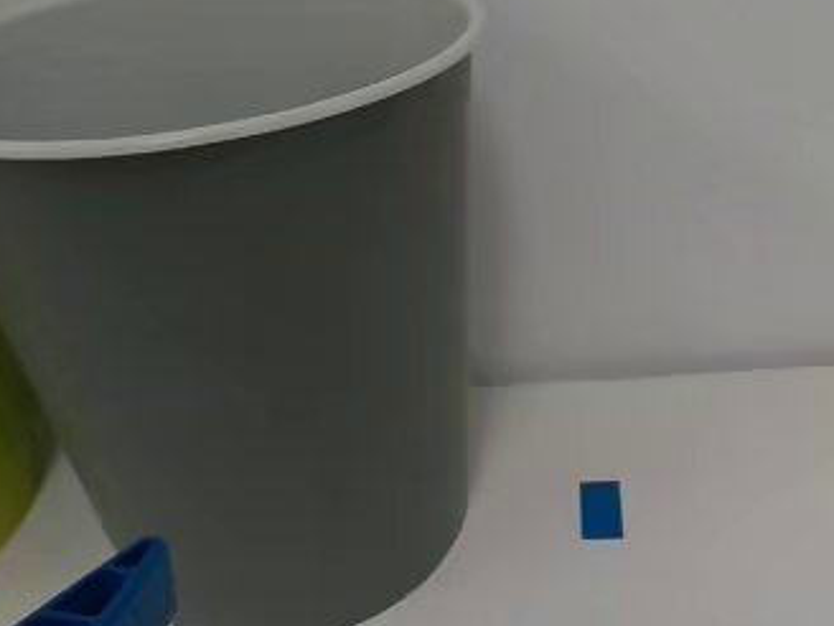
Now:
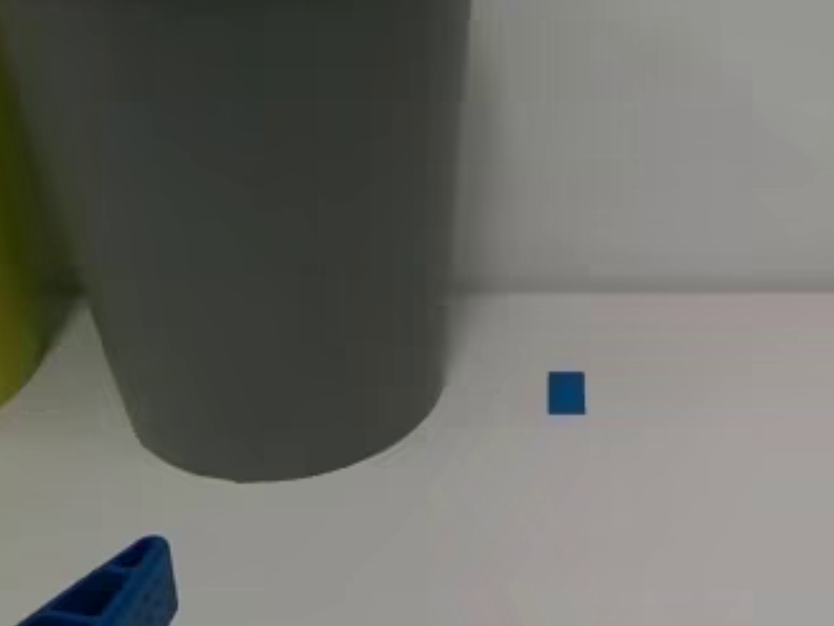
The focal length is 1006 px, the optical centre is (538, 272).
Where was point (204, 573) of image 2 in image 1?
out of view
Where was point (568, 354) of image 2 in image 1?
[602, 458]
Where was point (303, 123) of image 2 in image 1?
[288, 286]
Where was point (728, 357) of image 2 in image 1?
[775, 452]
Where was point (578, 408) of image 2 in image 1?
[613, 529]
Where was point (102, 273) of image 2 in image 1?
[85, 440]
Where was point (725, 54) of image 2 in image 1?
[757, 121]
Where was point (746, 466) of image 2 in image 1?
[802, 596]
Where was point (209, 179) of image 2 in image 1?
[188, 353]
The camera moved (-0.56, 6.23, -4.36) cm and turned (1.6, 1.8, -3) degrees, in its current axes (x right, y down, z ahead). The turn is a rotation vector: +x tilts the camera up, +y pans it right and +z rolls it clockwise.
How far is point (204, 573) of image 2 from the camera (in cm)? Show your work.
Same point in image 1: out of view, so can't triangulate
Estimated depth ~ 39.4 cm
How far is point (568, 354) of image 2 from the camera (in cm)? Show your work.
Same point in image 1: (602, 458)
Lens distortion: small
With the camera's turn undone = (602, 458) rotated by (-1.6, -1.8, 3) degrees = (560, 489)
Shift in y = 489 - 354 = 135 px
Pixels from centre = 489 - 272 = 217 px
Depth = (focal length * move down - pixels from centre * move ahead) / shift = (1006 * 6.23 - 217 * (-4.36)) / 135 = (6267.38 - (-946.12)) / 135 = 7213.5 / 135 = 53.4 cm
